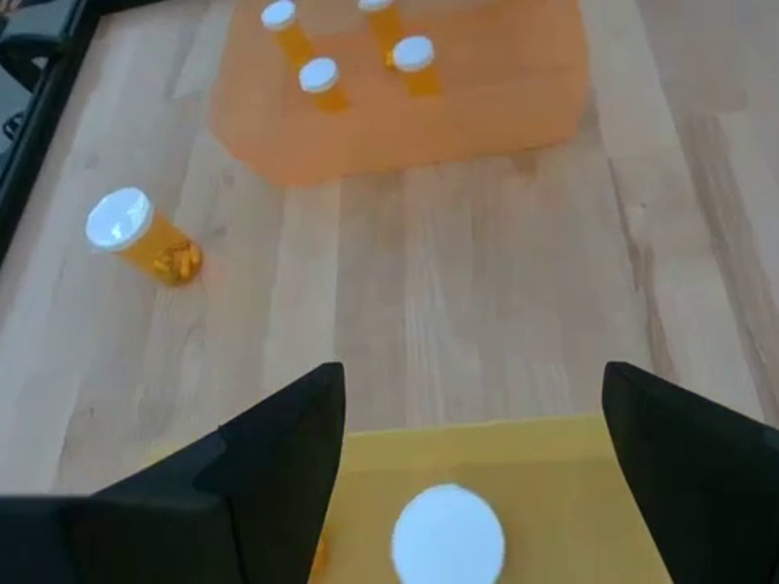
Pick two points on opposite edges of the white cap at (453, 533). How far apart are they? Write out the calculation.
Physical span ≈ 4.4 cm
Opposite edges: (393, 533), (502, 533)
Apparent span = 502 − 393 = 109 px
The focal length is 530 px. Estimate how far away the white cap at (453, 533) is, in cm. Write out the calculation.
Depth = focal length × physical span ÷ apparent span = 530 × 4.4 ÷ 109 = 21.4 cm
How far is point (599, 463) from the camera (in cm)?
26.9
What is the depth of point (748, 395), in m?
0.268
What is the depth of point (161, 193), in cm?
42.7
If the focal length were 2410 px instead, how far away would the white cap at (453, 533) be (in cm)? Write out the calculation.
Depth = focal length × physical span ÷ apparent span = 2410 × 4.4 ÷ 109 = 97.3 cm
